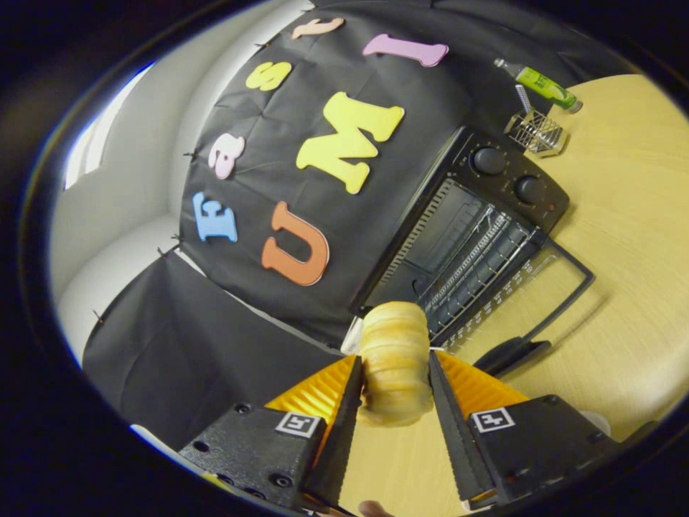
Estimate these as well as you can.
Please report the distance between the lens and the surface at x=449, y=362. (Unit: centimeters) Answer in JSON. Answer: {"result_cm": 11.0}
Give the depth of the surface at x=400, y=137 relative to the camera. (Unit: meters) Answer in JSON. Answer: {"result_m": 0.582}
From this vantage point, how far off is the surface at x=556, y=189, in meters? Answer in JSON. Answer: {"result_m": 0.169}
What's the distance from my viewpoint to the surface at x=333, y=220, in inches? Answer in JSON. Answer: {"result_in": 30.5}
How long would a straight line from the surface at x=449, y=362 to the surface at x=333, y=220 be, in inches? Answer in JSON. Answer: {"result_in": 27.8}
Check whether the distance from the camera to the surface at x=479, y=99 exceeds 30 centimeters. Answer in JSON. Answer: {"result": true}
